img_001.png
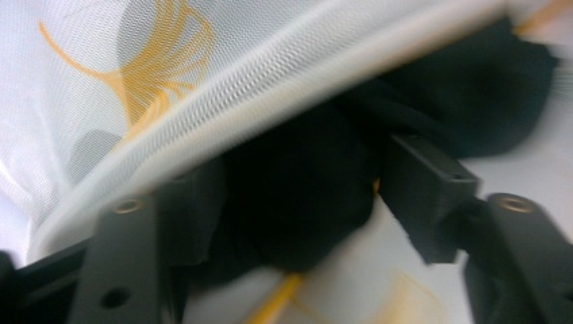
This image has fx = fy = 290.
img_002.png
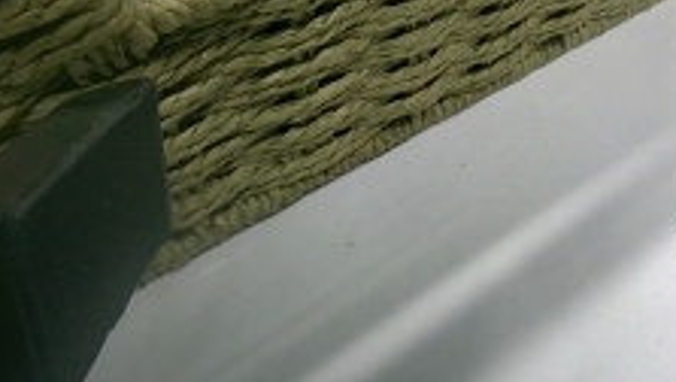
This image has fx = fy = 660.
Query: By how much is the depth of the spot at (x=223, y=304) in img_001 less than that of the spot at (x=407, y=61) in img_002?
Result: 4 cm
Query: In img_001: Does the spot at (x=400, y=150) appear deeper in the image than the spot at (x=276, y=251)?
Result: no
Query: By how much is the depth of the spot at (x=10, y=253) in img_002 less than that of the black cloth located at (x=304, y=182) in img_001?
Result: 4 cm
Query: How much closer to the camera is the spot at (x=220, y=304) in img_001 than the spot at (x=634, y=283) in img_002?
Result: 4 cm
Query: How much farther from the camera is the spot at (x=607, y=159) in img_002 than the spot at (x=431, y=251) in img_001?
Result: 9 cm
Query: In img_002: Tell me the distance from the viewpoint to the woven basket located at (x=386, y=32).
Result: 14 cm
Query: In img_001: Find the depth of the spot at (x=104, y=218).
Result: 7 cm
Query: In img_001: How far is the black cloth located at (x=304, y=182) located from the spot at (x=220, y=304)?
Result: 5 cm
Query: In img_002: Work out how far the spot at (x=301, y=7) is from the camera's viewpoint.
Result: 12 cm
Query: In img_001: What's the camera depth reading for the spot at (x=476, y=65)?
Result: 11 cm
